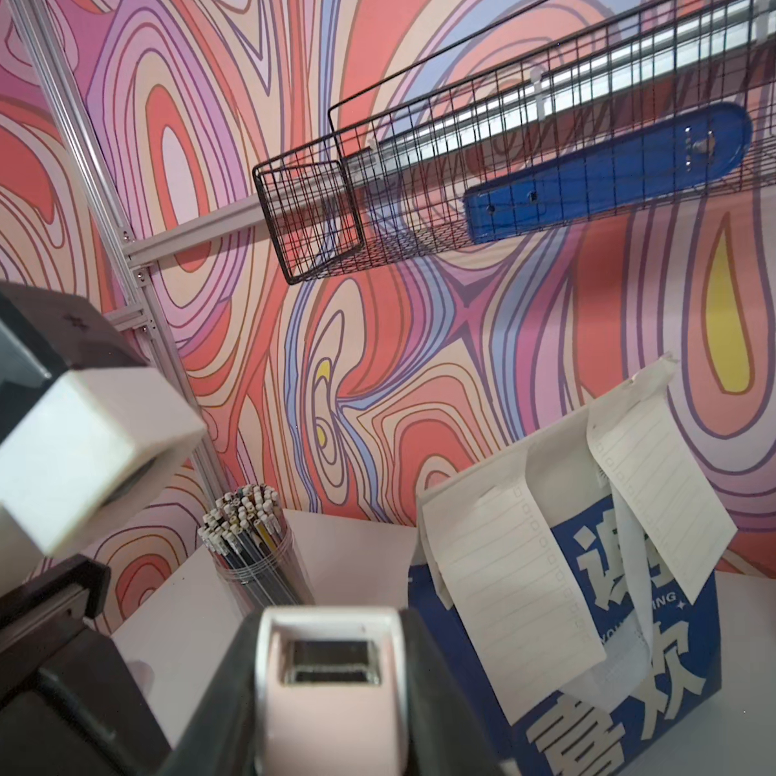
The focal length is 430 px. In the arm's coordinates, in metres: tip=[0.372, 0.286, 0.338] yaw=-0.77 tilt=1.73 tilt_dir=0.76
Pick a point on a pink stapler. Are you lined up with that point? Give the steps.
Pink stapler: at (331, 712)
Going straight down, the gripper lands at: (339, 635)
Offset right in the picture ≈ -0.002 m
Offset up in the picture ≈ -0.016 m
Picture right, in the arm's axes = (cos(yaw), sin(yaw)) = (cos(-0.77), sin(-0.77)) = (0.718, -0.696)
Picture up, in the arm's axes = (-sin(yaw), cos(yaw)) = (0.696, 0.718)
Move = offset right · picture right + offset up · picture up = -0.002 · (0.718, -0.696) + (-0.016) · (0.696, 0.718) = (-0.013, -0.010) m
Target = tip + move = (0.372, 0.286) + (-0.013, -0.010) = (0.359, 0.276) m
Length of the move = √((-0.013)² + (-0.010)²) = 0.016 m
Lined up (within 0.02 m)? 0.016 < 0.02, so yes
